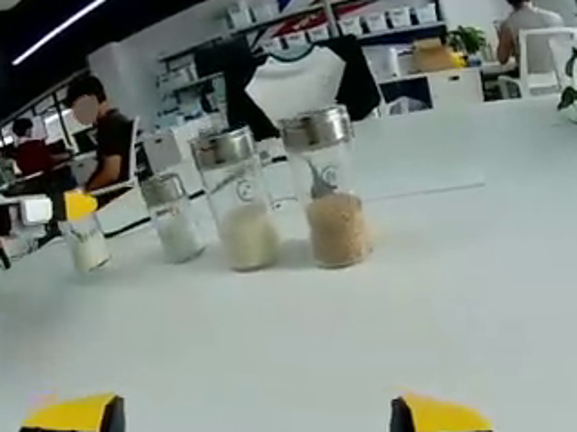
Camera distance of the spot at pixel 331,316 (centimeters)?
25.4 cm
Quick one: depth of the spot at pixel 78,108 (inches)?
76.0 in
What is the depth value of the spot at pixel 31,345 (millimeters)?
296 mm
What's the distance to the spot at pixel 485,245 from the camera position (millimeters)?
283 mm
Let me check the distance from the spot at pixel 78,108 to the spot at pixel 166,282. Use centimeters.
203.2 cm
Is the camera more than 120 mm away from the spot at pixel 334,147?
yes
